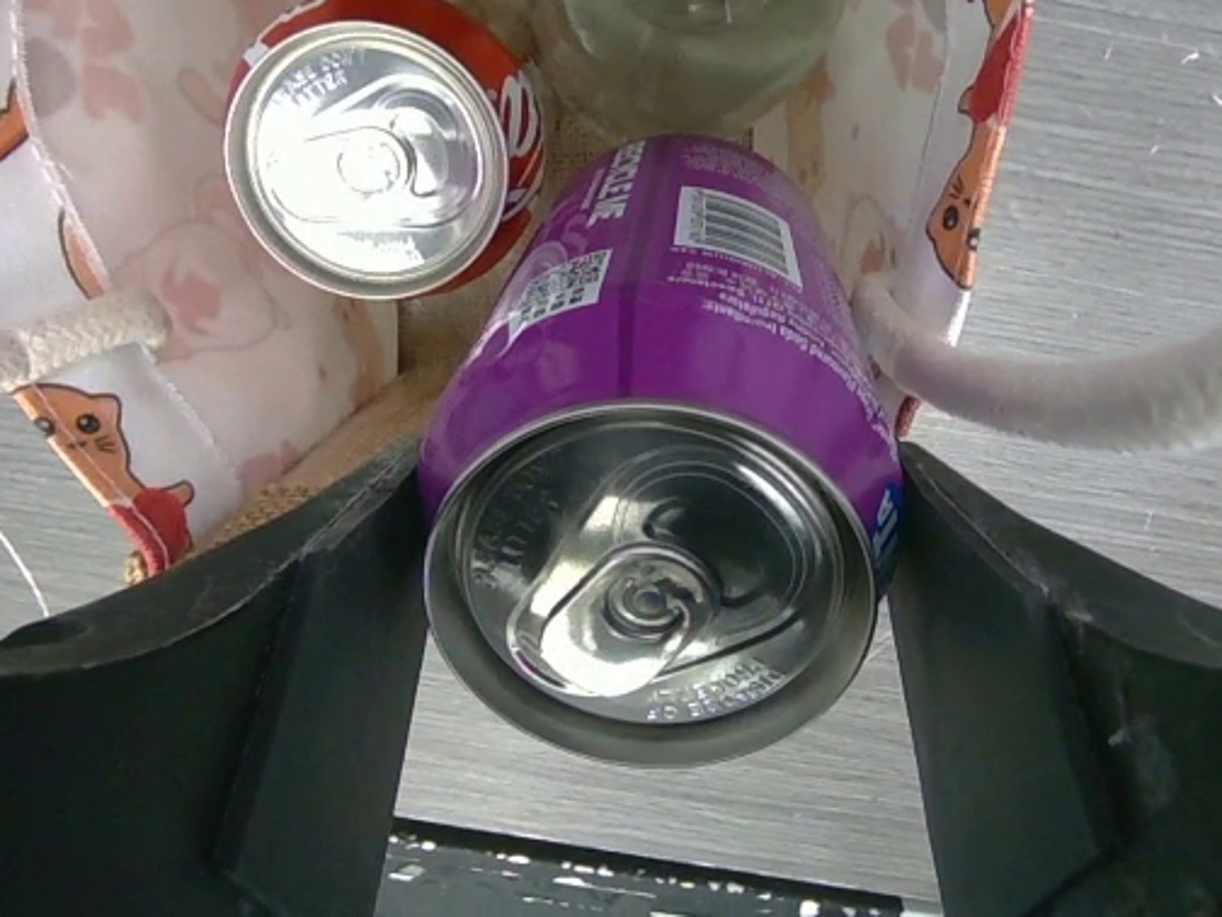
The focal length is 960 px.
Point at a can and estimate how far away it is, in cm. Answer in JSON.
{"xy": [663, 474], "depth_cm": 11.2}
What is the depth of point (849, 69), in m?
0.22
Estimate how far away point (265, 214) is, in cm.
18.9
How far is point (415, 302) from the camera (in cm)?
29.7
